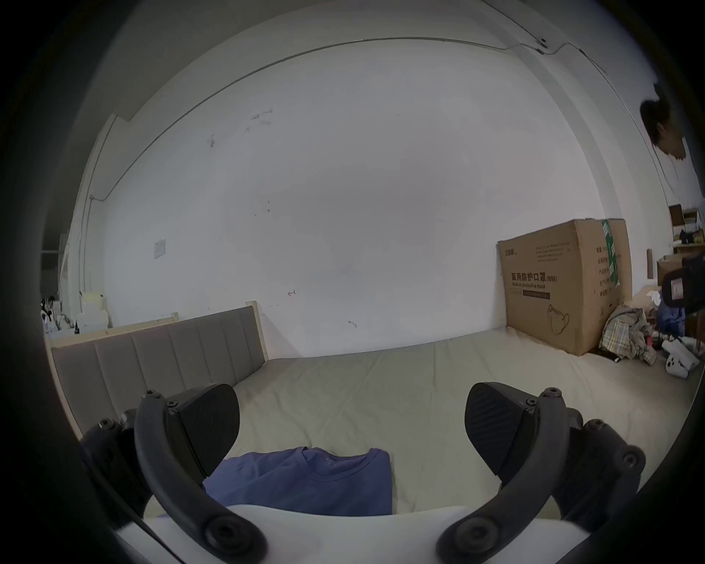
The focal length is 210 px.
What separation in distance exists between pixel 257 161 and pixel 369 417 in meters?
1.616

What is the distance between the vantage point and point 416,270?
3.601 ft

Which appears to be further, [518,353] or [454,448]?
[518,353]

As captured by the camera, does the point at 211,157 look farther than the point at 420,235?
Yes

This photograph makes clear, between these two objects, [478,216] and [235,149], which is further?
[235,149]

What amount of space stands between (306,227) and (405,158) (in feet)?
2.409

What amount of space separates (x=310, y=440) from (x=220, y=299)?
1215mm

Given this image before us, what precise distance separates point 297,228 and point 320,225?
0.143 m

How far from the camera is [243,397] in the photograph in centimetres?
69.1

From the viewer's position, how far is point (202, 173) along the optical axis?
1.308 metres

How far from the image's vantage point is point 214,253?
1284mm

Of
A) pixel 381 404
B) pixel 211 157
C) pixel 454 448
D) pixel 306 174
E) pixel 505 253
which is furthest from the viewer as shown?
pixel 211 157

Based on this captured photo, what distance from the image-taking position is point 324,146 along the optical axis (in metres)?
1.153

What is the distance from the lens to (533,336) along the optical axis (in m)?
0.743

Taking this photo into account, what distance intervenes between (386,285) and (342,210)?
19.39 inches

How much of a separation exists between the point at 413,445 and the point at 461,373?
15.30 inches

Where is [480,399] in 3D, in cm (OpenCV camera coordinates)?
(5.7, 5.2, 7.2)

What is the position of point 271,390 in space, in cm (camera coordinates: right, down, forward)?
(-34.1, 45.3, 75.3)

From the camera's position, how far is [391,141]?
43.04 inches

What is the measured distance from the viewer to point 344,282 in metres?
1.154

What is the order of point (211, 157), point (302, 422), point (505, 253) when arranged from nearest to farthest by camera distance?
point (302, 422) → point (505, 253) → point (211, 157)

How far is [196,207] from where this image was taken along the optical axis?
1313mm

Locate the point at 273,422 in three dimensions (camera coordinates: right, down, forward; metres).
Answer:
(-0.249, 0.437, 0.528)
